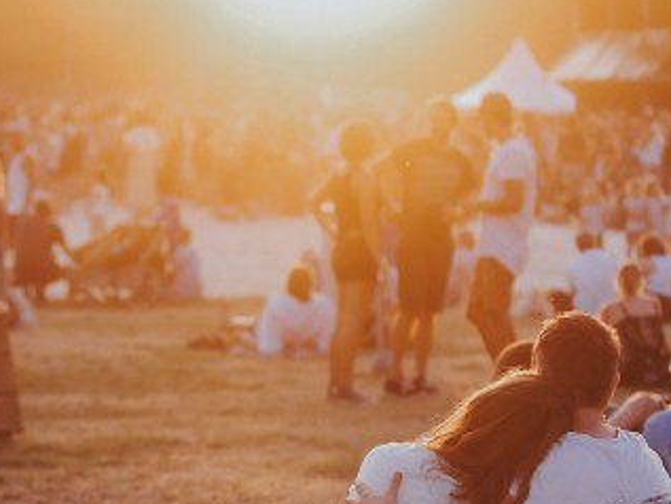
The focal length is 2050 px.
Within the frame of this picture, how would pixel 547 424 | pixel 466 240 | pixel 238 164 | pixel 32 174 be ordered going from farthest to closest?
pixel 238 164, pixel 32 174, pixel 466 240, pixel 547 424

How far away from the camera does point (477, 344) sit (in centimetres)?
1804

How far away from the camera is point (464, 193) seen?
523 inches

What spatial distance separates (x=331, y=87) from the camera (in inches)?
2304

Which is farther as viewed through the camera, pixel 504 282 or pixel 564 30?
pixel 564 30

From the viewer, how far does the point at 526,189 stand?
12.9 m

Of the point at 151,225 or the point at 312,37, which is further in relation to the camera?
the point at 312,37

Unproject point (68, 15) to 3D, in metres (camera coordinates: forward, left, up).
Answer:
(54.45, 7.10, 6.28)

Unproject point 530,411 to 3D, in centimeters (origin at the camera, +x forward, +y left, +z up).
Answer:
(451, -43, -35)

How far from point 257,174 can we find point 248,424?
27.2m

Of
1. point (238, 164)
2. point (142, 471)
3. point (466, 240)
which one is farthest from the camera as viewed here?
point (238, 164)

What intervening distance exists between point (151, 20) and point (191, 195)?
1466 centimetres

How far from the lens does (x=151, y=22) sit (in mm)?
55277

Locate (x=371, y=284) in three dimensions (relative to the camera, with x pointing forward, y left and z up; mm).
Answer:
(13639, -239, -219)

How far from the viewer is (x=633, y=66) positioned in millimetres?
51758

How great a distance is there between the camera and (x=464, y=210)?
13.2 meters

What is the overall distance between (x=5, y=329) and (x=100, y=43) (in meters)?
45.5

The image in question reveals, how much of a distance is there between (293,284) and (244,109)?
36029mm

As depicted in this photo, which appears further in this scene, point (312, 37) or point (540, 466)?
point (312, 37)

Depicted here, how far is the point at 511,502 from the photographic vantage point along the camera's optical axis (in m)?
4.53

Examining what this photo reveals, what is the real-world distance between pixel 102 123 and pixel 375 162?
29.1 metres

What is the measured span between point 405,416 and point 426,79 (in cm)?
4956

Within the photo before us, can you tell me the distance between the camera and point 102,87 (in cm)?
5748
